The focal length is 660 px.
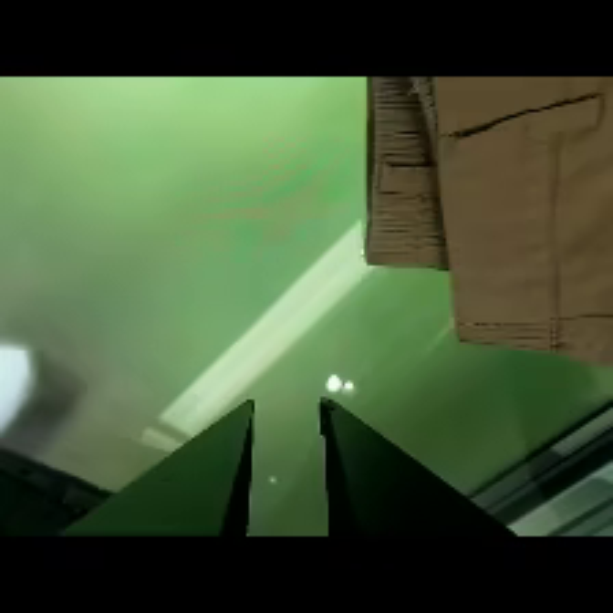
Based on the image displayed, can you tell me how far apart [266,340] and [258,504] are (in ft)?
0.399

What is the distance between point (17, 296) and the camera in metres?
0.295

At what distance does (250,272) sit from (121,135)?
7.6cm

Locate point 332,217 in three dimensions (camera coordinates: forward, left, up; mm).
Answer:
(266, -19, 40)

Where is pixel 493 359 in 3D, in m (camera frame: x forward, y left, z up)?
(0.307, -0.097, -0.020)

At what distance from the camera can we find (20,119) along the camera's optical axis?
24.6cm

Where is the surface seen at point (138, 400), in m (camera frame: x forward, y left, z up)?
(0.331, 0.074, -0.042)

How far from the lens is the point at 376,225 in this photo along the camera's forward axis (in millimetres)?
267

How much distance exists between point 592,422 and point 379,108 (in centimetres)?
19.9

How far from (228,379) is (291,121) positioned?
5.20 inches

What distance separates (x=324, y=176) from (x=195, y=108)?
0.180ft

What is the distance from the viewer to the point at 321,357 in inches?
12.21

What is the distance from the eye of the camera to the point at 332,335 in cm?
30.2

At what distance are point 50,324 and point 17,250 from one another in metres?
0.040

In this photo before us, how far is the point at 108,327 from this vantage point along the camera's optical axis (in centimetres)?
30.3

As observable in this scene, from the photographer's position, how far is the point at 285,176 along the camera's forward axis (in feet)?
0.839

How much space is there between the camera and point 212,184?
259mm

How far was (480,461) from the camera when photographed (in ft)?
1.148
